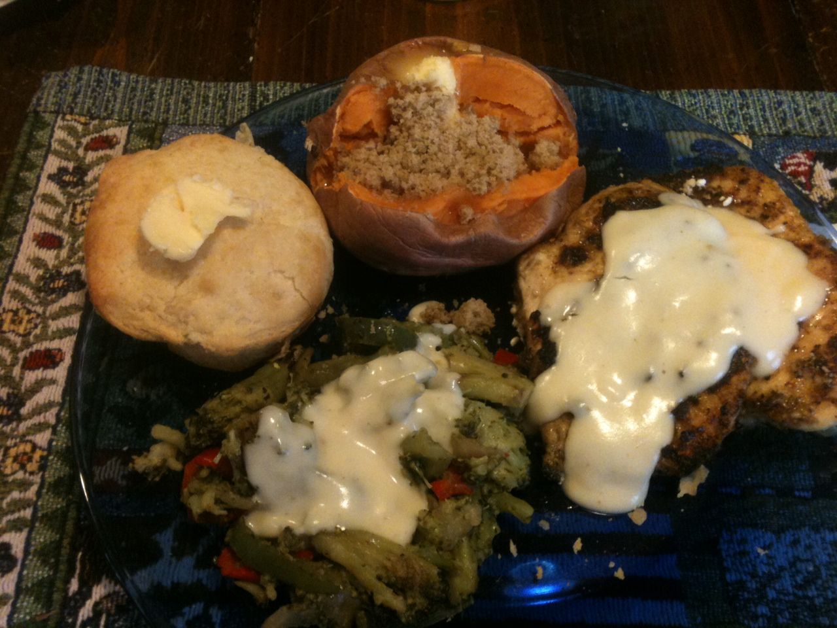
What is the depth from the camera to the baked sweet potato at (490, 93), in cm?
29.9
